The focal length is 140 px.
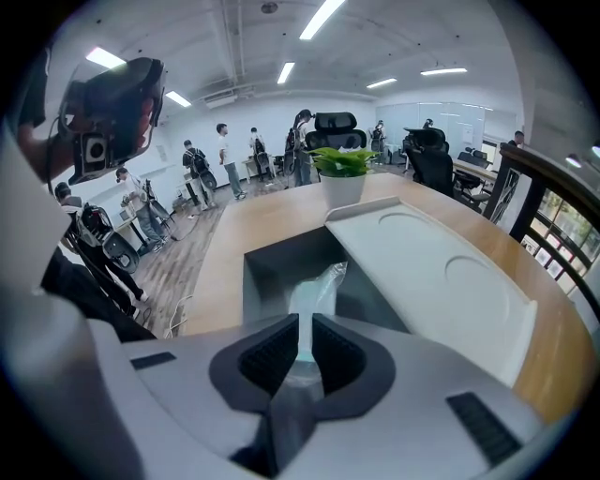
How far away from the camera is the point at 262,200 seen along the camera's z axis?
0.516 meters

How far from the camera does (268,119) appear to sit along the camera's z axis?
3.532 m

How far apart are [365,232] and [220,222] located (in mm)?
427

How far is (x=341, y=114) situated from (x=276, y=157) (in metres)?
3.761

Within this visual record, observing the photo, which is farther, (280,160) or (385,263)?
(280,160)

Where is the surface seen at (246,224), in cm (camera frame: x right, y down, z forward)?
(-15.5, -5.4, 38.1)

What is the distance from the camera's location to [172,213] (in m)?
3.276

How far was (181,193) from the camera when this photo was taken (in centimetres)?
380.0

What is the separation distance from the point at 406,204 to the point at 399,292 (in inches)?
6.50

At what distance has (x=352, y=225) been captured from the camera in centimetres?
17.5

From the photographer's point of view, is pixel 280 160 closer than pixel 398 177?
No

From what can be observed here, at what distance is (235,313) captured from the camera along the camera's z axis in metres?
0.181

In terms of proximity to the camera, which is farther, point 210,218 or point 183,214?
point 183,214

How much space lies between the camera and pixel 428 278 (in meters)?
0.100

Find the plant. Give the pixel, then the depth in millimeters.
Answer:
(343, 173), 264 millimeters

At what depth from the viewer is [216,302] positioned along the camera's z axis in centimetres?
19.8

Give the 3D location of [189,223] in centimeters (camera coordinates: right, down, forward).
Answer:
(-233.2, -42.5, 250.5)

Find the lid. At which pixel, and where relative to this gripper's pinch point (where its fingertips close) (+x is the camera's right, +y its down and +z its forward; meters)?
(431, 272), offset (0.129, -0.026, -0.003)

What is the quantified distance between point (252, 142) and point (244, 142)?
2.041 feet
